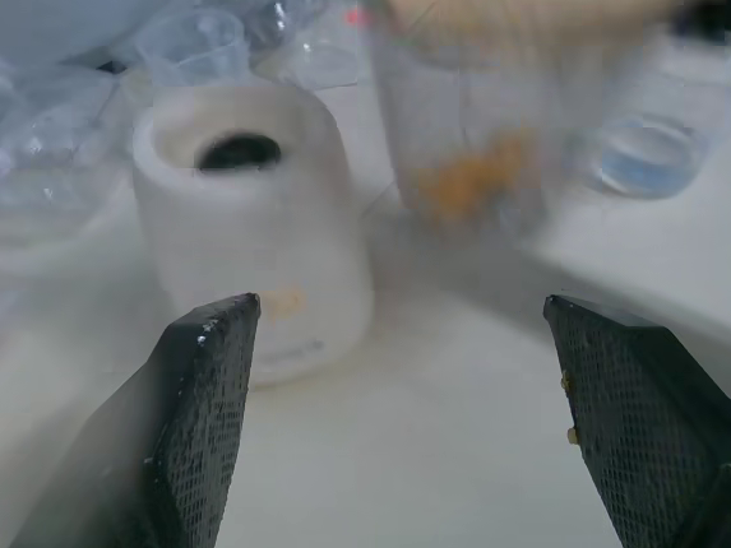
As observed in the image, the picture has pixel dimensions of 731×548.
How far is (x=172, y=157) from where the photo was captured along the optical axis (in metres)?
0.259

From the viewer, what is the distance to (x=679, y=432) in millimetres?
62

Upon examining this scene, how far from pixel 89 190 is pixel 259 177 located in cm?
27.1

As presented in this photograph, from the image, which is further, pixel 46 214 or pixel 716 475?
pixel 46 214

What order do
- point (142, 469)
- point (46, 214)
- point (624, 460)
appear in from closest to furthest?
1. point (142, 469)
2. point (624, 460)
3. point (46, 214)

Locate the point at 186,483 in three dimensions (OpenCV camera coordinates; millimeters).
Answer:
(-22, 26, 62)

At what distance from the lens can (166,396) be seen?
0.062 metres

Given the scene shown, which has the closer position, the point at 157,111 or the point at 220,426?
the point at 220,426

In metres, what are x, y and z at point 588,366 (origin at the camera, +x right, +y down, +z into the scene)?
(0.037, 0.016, 0.085)

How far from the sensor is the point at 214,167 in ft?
0.874

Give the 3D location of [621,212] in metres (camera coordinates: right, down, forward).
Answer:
(0.214, -0.052, 0.421)

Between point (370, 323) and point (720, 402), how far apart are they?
28.8 cm

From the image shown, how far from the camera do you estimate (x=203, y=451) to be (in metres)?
0.068

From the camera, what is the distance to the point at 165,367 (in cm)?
6.7

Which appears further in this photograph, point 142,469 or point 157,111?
point 157,111

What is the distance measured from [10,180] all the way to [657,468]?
0.472 m

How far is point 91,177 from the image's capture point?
43.2 cm

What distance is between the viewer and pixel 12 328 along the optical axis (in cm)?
35.9

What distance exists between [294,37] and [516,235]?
344mm

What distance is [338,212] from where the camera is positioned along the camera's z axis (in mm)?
270

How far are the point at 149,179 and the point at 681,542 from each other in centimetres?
24.5

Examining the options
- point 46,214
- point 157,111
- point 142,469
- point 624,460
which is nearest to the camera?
point 142,469

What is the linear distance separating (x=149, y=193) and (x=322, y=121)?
9.3 centimetres
